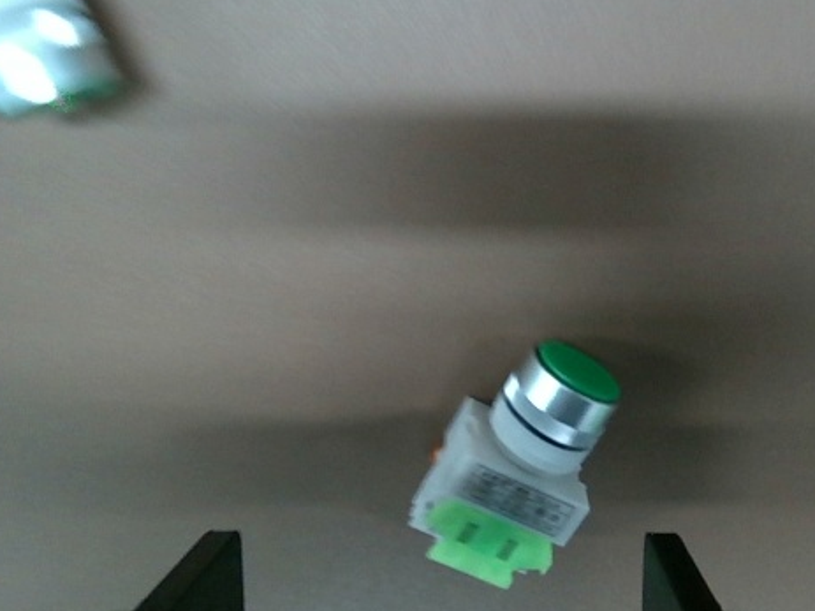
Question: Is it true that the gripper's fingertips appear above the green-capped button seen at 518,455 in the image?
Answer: No.

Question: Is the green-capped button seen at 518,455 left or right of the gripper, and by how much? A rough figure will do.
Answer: Right: 2 centimeters.

